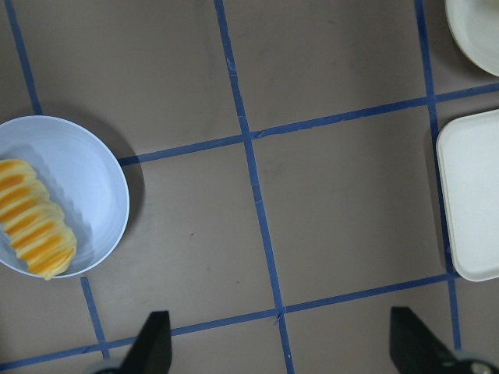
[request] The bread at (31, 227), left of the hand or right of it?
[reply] Left.
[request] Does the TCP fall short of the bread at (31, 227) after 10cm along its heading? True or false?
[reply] True.
